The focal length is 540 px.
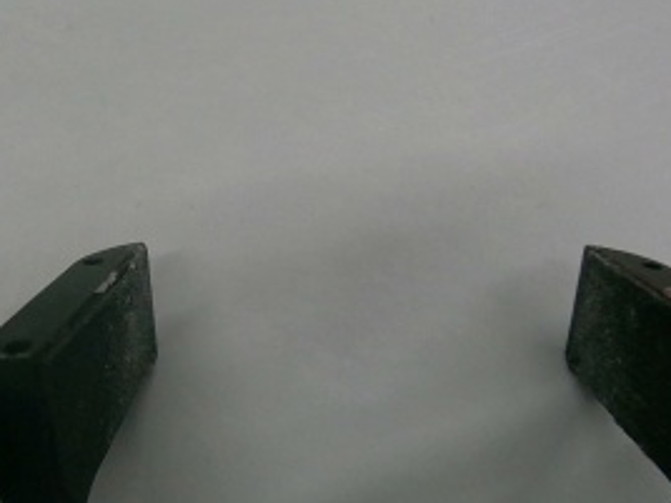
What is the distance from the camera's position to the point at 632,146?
15.9cm

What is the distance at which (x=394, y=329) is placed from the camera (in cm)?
13.2

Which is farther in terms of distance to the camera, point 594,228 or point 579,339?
point 594,228

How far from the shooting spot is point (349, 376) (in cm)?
12.7

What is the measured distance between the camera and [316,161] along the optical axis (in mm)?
148

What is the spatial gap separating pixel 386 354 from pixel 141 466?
0.060 metres

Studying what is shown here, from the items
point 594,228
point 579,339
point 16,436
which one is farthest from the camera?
point 594,228

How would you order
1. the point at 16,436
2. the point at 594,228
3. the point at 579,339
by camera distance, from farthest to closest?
1. the point at 594,228
2. the point at 579,339
3. the point at 16,436

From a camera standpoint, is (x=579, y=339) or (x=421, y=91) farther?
(x=421, y=91)

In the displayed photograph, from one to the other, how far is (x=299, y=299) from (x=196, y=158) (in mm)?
49

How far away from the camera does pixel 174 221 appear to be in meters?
0.139

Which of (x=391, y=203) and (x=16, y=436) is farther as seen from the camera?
(x=391, y=203)

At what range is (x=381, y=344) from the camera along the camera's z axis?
0.428 feet

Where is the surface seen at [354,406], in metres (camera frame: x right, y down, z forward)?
(0.004, 0.035, 0.124)

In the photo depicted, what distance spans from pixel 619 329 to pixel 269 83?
0.373ft

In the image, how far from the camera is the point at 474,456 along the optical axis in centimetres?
12.2

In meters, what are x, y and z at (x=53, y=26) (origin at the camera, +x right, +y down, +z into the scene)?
(-0.087, -0.070, 0.161)

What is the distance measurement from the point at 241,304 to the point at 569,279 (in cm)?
8.4

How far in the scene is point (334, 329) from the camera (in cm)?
13.1

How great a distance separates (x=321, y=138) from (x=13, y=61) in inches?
3.77

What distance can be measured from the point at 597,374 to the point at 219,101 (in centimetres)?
11.8

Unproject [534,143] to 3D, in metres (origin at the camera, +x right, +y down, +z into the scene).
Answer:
(0.057, -0.031, 0.158)

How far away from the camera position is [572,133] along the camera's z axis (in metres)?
0.160
